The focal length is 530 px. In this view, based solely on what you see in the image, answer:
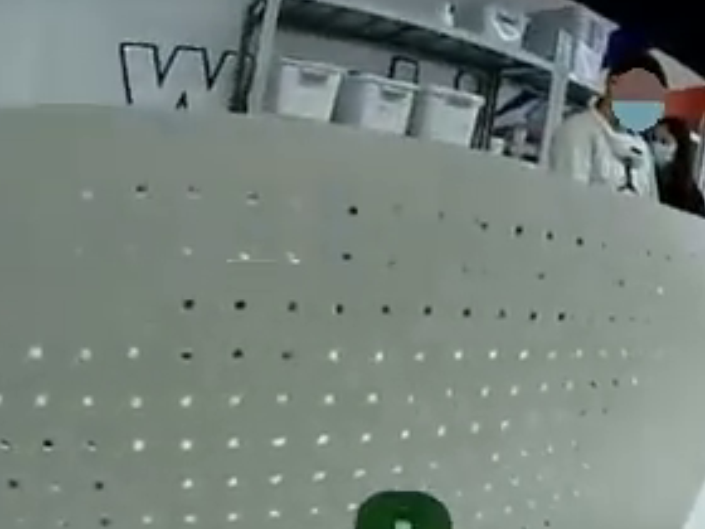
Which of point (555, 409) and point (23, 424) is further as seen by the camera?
point (555, 409)

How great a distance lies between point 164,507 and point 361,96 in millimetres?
2214

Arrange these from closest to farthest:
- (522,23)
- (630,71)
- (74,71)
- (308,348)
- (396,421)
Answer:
1. (308,348)
2. (396,421)
3. (630,71)
4. (74,71)
5. (522,23)

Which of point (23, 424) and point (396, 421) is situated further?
point (396, 421)

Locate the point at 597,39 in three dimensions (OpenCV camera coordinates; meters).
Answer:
(1.413, -1.387, 2.727)

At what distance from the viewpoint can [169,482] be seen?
26.3cm

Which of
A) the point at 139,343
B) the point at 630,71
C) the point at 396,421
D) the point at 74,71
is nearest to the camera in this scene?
the point at 139,343

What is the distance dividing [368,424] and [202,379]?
0.332ft

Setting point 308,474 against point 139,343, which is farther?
point 308,474

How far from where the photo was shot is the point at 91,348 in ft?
0.772

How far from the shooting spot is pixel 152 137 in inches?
8.86

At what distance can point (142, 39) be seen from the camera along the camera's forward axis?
235.8 centimetres

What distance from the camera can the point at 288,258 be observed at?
0.260 metres

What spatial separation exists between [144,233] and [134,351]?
59 mm

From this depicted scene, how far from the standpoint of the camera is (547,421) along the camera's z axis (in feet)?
1.150

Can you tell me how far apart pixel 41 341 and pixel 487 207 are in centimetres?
24.6

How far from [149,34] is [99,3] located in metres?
0.327

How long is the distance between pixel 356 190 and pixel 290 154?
0.038 meters

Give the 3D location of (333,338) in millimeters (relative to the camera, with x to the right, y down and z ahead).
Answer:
(-10, 39, 278)

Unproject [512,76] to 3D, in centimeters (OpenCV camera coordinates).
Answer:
(94.0, -115.9, 299.0)

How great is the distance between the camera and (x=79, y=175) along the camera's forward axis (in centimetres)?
21.7

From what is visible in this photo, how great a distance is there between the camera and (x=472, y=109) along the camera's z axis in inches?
96.86

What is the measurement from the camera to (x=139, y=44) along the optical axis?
2.353 m
